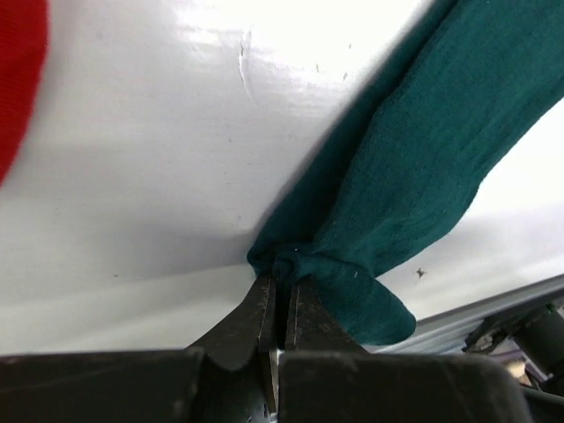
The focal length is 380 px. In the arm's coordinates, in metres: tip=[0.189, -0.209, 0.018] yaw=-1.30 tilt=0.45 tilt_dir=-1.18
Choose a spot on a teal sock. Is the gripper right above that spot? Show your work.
Teal sock: pixel (425, 165)
Going straight down, the gripper lands at: (274, 256)
Gap right in the image ≈ 0.058 m
Gap up in the image ≈ 0.036 m
Image right, in the arm's axes = (cos(yaw), sin(yaw)) = (cos(-1.30), sin(-1.30)) = (0.267, -0.964)
Image up, in the arm's axes = (-sin(yaw), cos(yaw)) = (0.964, 0.267)
Move = gap right * image right + gap up * image up = 0.058 * (0.267, -0.964) + 0.036 * (0.964, 0.267) = (0.050, -0.046) m
New position = tip + move = (0.189, -0.209) + (0.050, -0.046) = (0.239, -0.255) m
Length of the move = sqrt(0.050^2 + (-0.046)^2) = 0.068 m
Lined up (within 0.02 m)? 0.068 >= 0.02, so no
